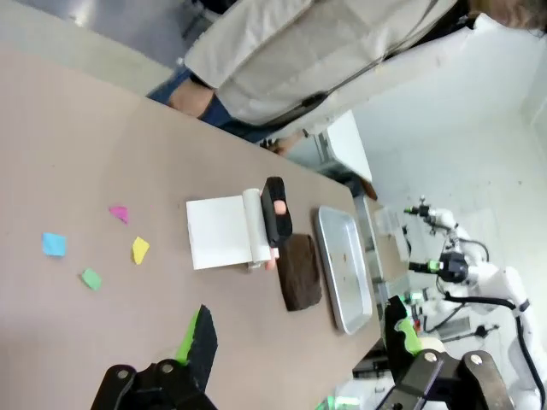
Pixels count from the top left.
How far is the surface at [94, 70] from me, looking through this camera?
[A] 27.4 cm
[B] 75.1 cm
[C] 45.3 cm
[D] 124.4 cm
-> [D] 124.4 cm
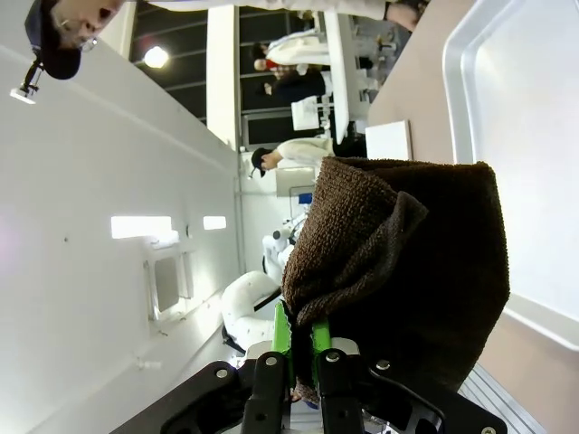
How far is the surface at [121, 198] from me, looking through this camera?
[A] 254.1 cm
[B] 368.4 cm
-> [A] 254.1 cm
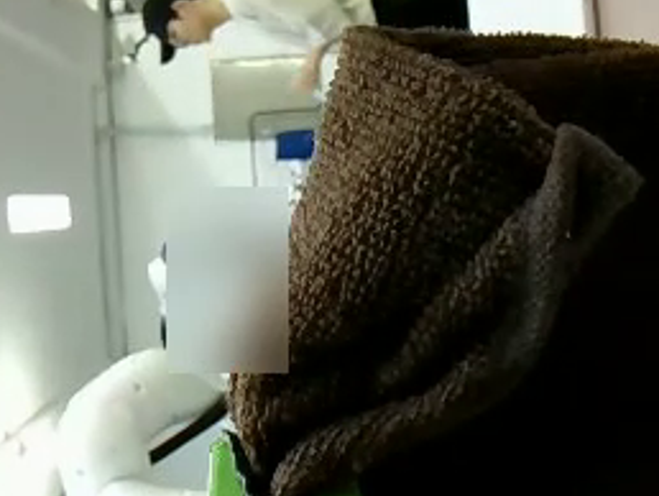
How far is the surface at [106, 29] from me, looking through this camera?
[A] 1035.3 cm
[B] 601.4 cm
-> [B] 601.4 cm
